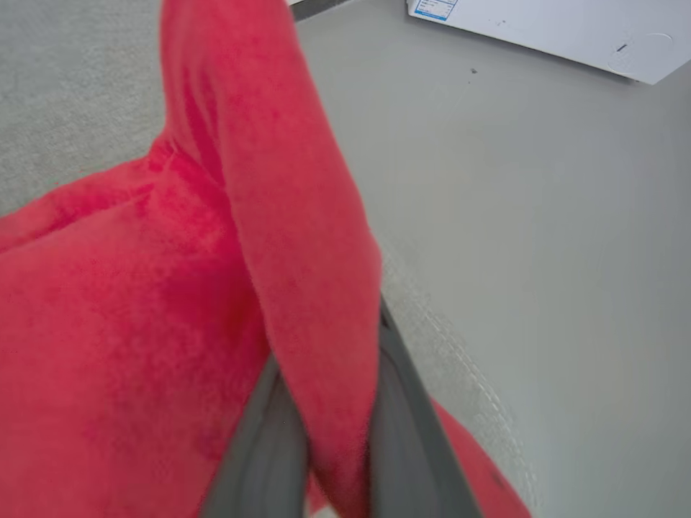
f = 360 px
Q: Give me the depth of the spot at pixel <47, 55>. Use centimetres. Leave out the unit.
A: 16
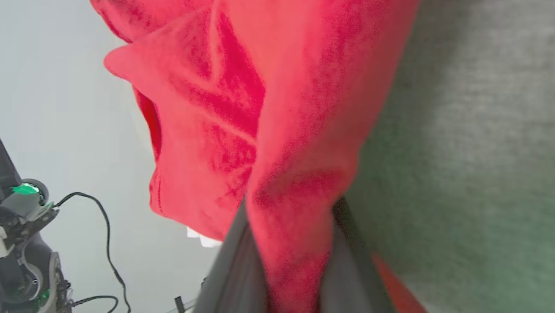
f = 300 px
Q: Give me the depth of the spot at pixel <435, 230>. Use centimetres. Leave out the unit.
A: 9
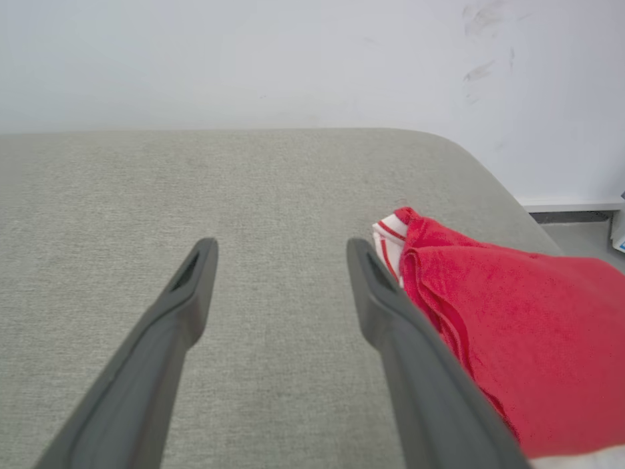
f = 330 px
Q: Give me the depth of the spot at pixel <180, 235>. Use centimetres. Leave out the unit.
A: 26
